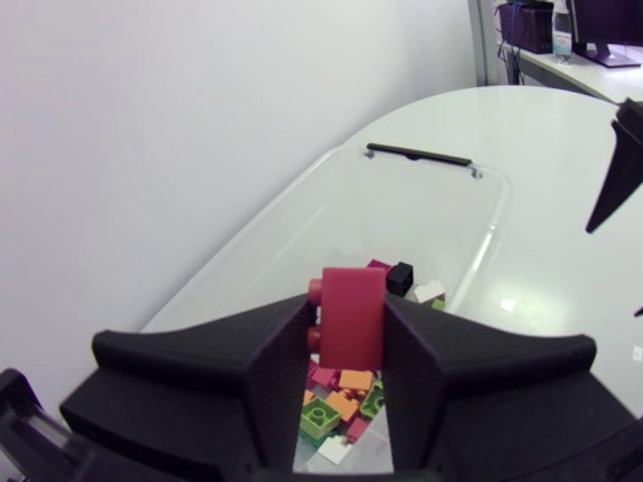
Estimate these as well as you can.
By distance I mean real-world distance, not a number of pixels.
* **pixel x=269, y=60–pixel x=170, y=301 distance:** 47.5 cm
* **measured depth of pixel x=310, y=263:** 31.5 cm
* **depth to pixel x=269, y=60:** 49.0 cm
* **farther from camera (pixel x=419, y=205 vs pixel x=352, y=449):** pixel x=419, y=205
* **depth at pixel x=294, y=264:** 29.9 cm
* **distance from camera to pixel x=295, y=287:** 30.8 cm
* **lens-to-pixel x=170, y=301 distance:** 48.9 cm
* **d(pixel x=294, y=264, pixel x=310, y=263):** 2.2 cm
